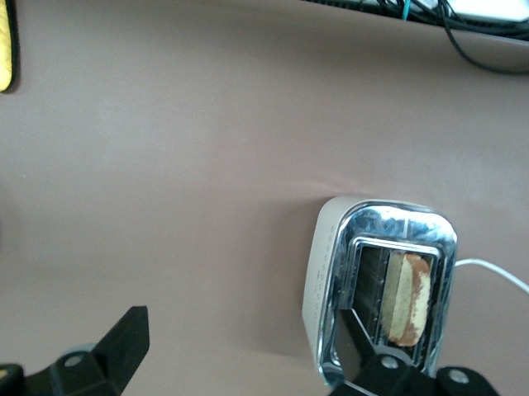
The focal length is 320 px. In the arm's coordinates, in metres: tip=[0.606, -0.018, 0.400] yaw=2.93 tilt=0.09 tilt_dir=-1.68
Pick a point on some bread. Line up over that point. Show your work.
Bread: pixel (407, 288)
Where the gripper would land: (260, 228)
Offset right in the picture ≈ 0.178 m
Offset up in the picture ≈ -0.054 m
Picture right, in the arm's axes = (cos(yaw), sin(yaw)) = (cos(2.93), sin(2.93)) = (-0.978, 0.210)
Picture up, in the arm's axes = (-sin(yaw), cos(yaw)) = (-0.210, -0.978)
Move = offset right × picture right + offset up × picture up = 0.178 × (-0.978, 0.210) + (-0.054) × (-0.210, -0.978) = (-0.163, 0.090) m
Goal = tip + move = (0.606, -0.018) + (-0.163, 0.090) = (0.443, 0.072) m
Length of the move = √((-0.163)² + 0.090²) = 0.186 m
Lined up already (within 0.02 m)? 0.186 ≥ 0.02, so no
